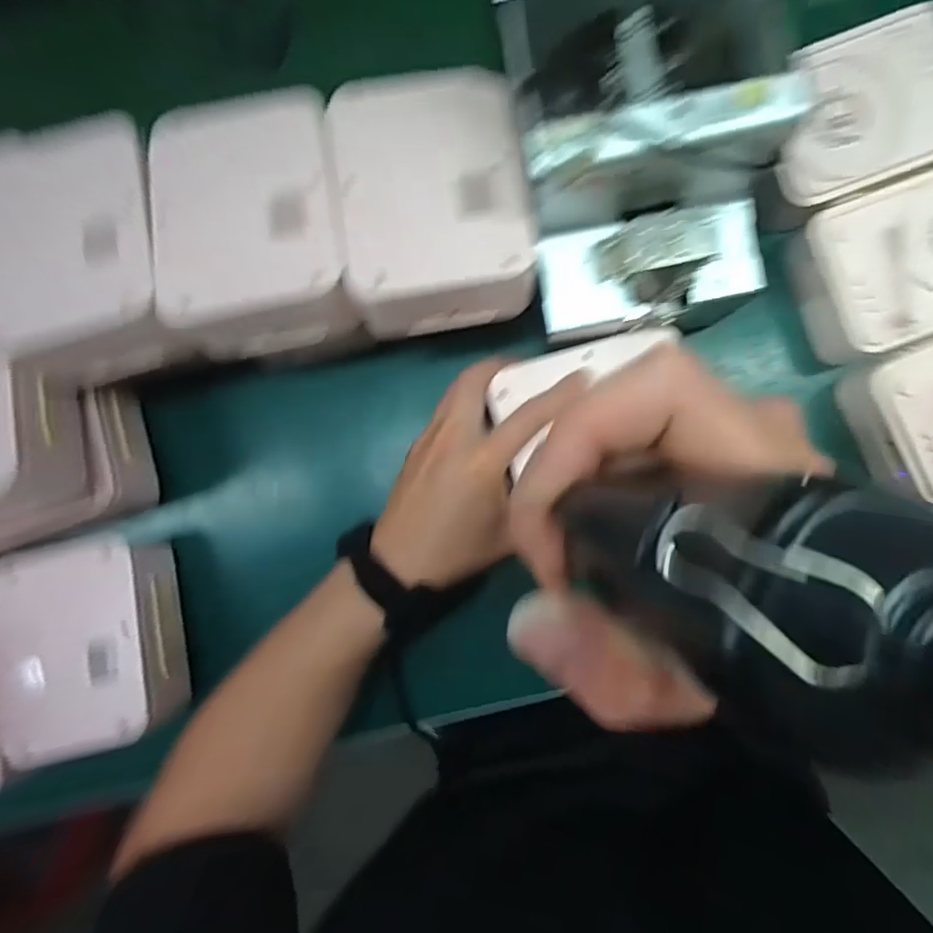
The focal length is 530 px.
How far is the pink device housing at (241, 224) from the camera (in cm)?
29.3
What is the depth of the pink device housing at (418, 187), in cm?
28.6
